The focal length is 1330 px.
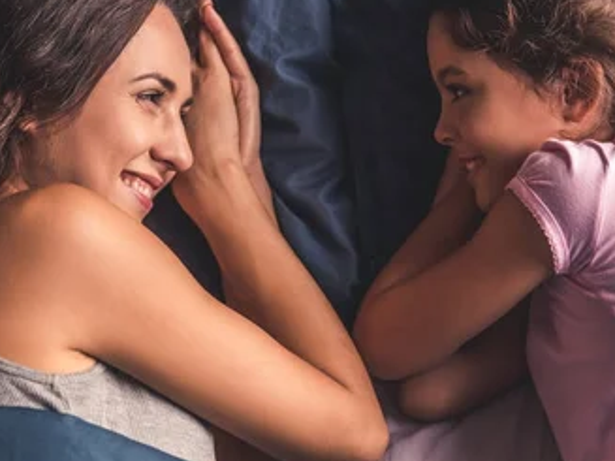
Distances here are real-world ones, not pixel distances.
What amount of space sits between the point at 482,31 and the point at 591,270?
275mm

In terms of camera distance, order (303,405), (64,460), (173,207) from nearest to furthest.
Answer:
(64,460) → (303,405) → (173,207)

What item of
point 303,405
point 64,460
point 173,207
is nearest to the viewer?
point 64,460

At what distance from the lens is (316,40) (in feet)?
5.05

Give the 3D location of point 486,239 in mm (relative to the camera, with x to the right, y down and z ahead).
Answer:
(184, 10, 1361)

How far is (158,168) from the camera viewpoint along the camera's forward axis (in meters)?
1.39

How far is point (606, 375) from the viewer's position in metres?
1.33

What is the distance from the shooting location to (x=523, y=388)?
1.49 m

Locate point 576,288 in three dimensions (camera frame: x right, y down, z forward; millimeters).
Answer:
(275, 60, 1356)

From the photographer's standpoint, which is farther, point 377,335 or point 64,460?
point 377,335

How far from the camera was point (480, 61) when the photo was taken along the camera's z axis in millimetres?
1389

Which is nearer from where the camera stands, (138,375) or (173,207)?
(138,375)

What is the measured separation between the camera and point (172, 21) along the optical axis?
55.5 inches

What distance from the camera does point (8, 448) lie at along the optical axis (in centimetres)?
109

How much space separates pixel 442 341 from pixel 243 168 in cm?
31

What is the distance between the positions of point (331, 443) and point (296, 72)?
453mm

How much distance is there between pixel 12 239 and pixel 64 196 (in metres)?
0.06

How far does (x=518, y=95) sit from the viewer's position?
138 cm

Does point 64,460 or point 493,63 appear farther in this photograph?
point 493,63

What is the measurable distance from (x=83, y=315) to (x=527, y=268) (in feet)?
1.47

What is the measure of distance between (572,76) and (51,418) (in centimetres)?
64

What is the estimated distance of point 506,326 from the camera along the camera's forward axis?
4.89ft

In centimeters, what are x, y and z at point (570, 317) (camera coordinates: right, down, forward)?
(27, 9, 138)
